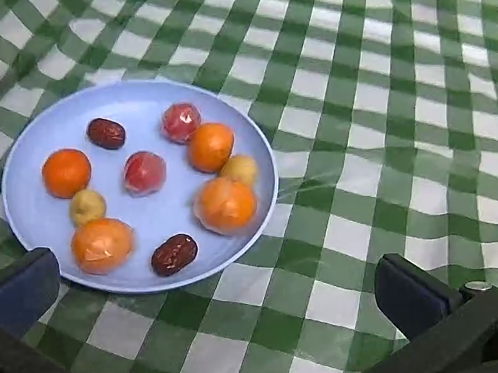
The direction the light blue plate @ [39, 220] must move sideways to be horizontally centred in the image is right.
Relative to the small yellow-green fruit @ [86, 205], the light blue plate @ [39, 220] is, in the camera's directions, 1.5 in to the left, 0.5 in down and 0.3 in forward.
